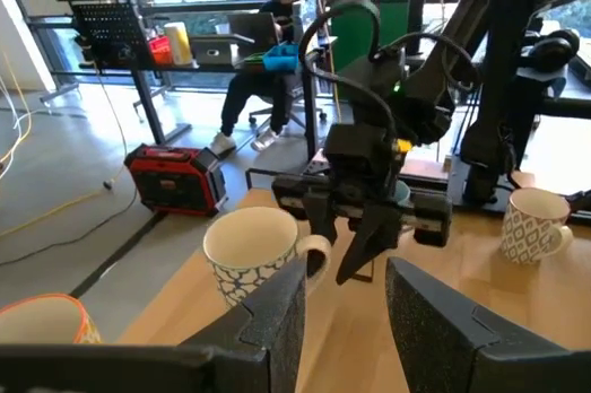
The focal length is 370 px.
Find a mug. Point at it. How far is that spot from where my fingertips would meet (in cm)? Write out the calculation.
Where the fingertips would meet: at (344, 271), depth ≈ 11.0 cm
Mug: at (537, 236), depth ≈ 56.2 cm
Ahead = object depth - fingertip depth = 56.2 - 11.0 = 45.2 cm
Right of the fingertips ≈ 34.1 cm
Down from the fingertips ≈ 2.6 cm
Total distance = sqrt(ahead^2 + right^2 + down^2) = sqrt(45.2^2 + 34.1^2 + 2.6^2) = 56.7 cm
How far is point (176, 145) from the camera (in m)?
3.133
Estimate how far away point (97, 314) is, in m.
1.731
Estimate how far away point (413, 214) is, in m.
0.350
